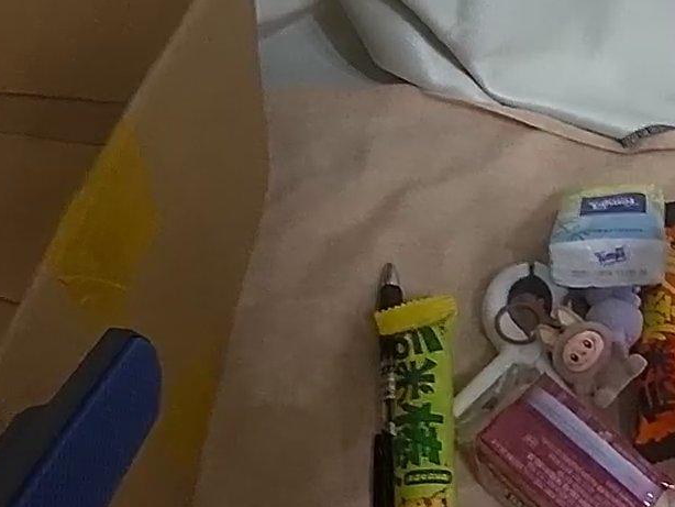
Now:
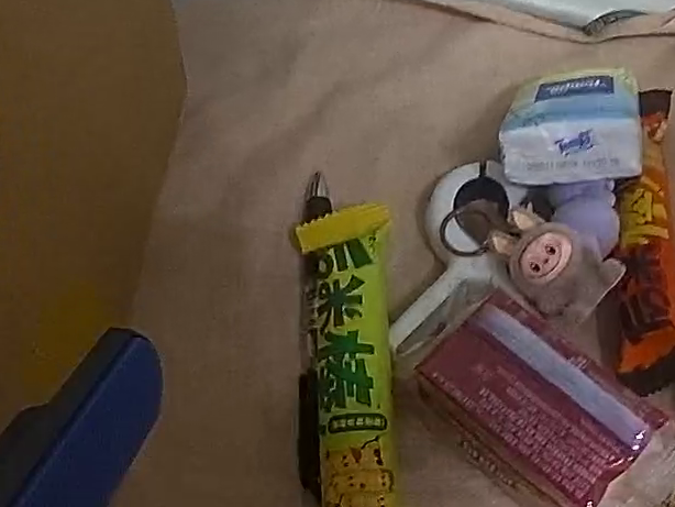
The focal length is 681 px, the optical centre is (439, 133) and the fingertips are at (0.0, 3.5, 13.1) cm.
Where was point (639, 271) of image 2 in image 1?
[657, 362]
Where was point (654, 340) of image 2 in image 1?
[666, 419]
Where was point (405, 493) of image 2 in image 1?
out of view
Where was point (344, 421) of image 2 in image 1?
[418, 476]
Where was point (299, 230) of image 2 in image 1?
[377, 315]
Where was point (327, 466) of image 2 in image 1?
out of view
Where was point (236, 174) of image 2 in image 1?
[317, 257]
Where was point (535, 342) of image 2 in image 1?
[572, 418]
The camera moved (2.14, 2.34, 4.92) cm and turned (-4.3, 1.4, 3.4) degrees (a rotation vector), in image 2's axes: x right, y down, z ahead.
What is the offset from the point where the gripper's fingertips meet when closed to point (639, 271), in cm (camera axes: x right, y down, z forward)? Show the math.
Same point in image 1: (657, 362)
Lens distortion: too large to triangulate
Depth ≈ 22.7 cm
Right of the camera ≈ 7.0 cm
Down from the camera ≈ 4.8 cm
Offset = (right, down, depth) - fingertips = (7.0, 4.8, 22.7) - (0.0, 3.5, 13.1) = (7.0, 1.3, 9.6) cm
Would closing now pinch that exact spot? no
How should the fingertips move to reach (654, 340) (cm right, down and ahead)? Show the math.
Same point in image 1: (666, 419)
Lens distortion: too large to triangulate
Depth ≈ 21.1 cm
Right of the camera ≈ 7.1 cm
Down from the camera ≈ 6.9 cm
Offset = (right, down, depth) - fingertips = (7.1, 6.9, 21.1) - (0.0, 3.5, 13.1) = (7.1, 3.4, 8.0) cm
Would closing now pinch that exact spot? no
